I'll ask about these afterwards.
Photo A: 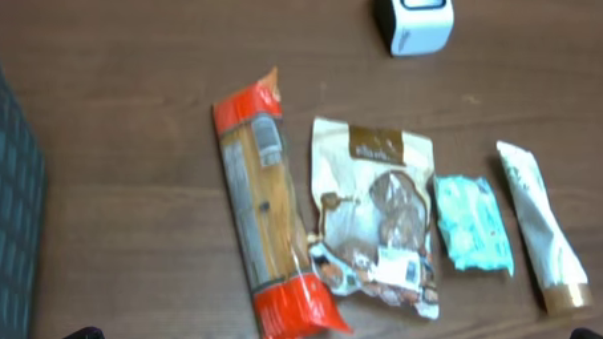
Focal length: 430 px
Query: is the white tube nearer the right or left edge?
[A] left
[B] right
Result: [B] right
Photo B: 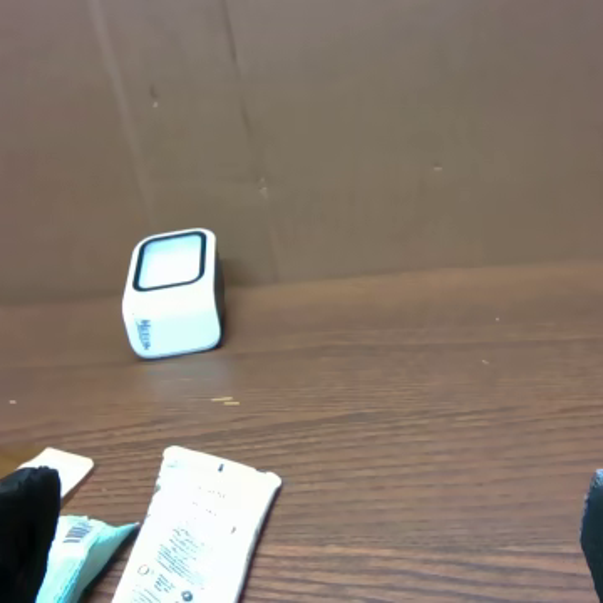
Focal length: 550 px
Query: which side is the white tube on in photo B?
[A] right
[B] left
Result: [B] left
